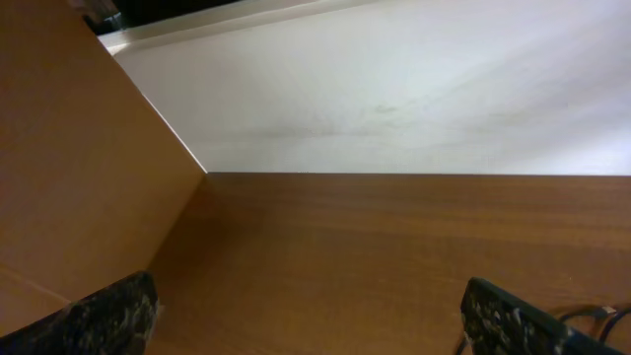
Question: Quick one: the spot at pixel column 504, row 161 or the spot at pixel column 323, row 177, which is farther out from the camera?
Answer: the spot at pixel column 323, row 177

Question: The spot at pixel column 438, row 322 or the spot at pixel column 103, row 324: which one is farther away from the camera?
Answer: the spot at pixel column 438, row 322

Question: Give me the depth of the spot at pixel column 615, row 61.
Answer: about 427 mm

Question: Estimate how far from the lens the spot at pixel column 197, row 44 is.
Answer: about 588 mm

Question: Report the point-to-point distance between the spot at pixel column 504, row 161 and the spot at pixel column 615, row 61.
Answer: about 220 mm

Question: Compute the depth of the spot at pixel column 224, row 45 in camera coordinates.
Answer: about 574 mm

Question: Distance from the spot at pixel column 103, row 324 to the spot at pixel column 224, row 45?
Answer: about 585 mm

